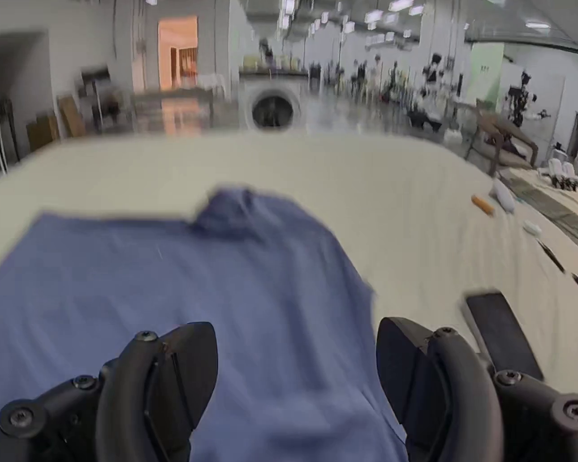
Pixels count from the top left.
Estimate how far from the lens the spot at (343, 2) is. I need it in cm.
around 546.0 cm

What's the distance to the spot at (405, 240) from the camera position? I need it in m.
around 0.413 m

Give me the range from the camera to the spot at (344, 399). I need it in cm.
around 21.2 cm

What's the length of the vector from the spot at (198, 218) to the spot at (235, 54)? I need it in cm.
around 747.6 cm

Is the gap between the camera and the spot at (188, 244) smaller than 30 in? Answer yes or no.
yes

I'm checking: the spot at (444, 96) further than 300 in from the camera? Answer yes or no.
no

